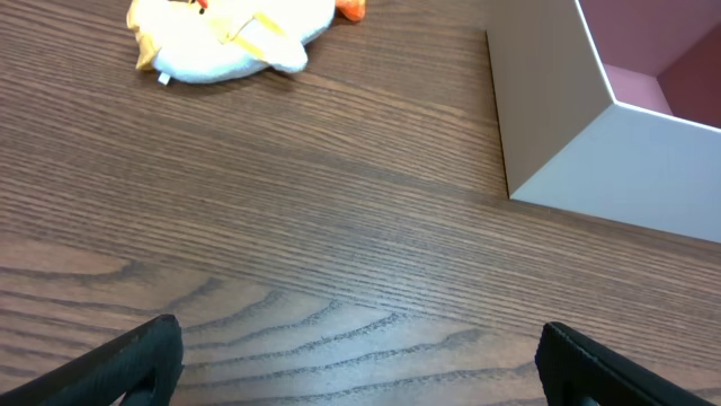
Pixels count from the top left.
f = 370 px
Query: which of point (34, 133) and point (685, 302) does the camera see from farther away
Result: Probably point (685, 302).
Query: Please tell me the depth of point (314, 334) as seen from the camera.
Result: Approximately 17.5 cm.
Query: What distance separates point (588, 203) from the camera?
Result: Estimated at 24.0 cm.
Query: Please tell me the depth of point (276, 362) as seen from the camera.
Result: It's roughly 16.6 cm from the lens.
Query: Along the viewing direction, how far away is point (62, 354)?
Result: 14.9 cm or so.
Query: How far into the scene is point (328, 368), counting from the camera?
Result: Roughly 16.9 cm from the viewpoint.
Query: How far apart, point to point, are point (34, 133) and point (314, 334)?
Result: Close to 18.4 cm.
